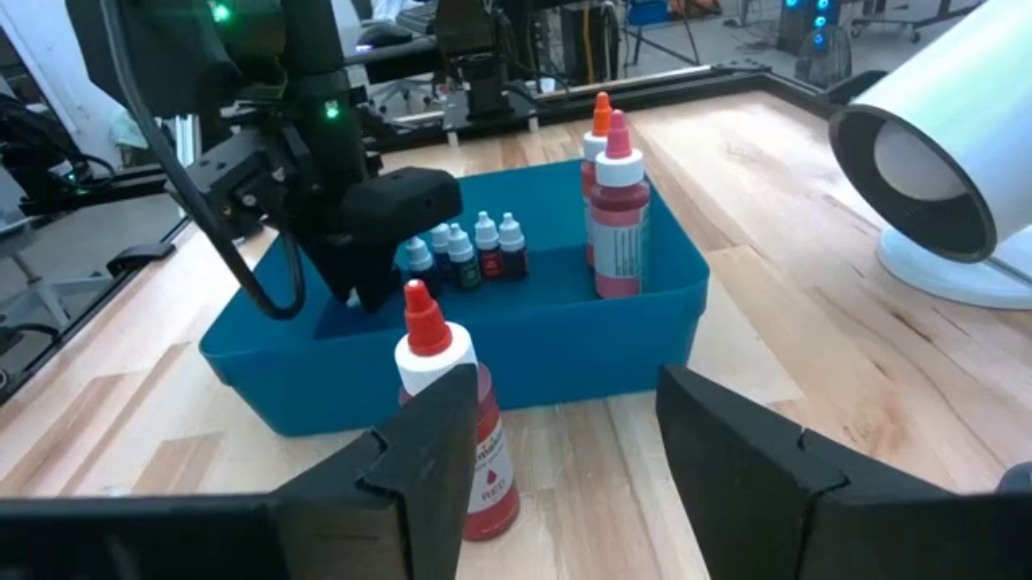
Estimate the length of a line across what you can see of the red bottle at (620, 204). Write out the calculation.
Physical size ~ 3.3 cm
Endpoints: (592, 204), (649, 204)
Apparent size = 649 - 592 = 57 px
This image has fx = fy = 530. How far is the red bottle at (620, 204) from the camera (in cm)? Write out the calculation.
Depth = focal length * physical size / apparent size = 530 * 3.3 / 57 = 30.7 cm
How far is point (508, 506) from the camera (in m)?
0.222
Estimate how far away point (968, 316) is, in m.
0.294
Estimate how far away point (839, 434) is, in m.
0.243
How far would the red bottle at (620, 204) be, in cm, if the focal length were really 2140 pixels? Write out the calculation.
Depth = focal length * physical size / apparent size = 2140 * 3.3 / 57 = 123.9 cm
